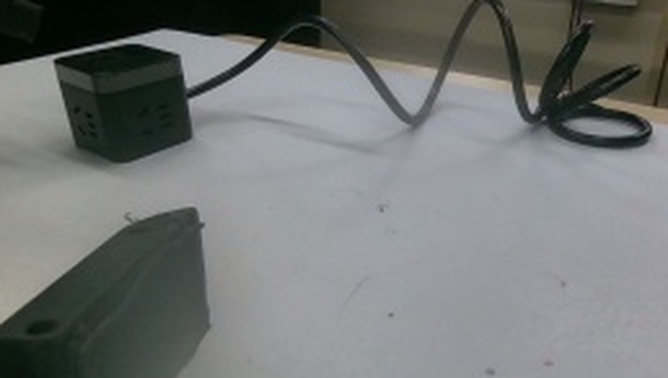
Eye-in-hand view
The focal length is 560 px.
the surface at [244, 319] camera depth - 228 mm
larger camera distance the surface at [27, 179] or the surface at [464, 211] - the surface at [27, 179]
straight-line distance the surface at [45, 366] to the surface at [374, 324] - 168 mm
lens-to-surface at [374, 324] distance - 220 mm
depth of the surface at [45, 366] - 62 mm
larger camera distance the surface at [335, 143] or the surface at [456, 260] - the surface at [335, 143]
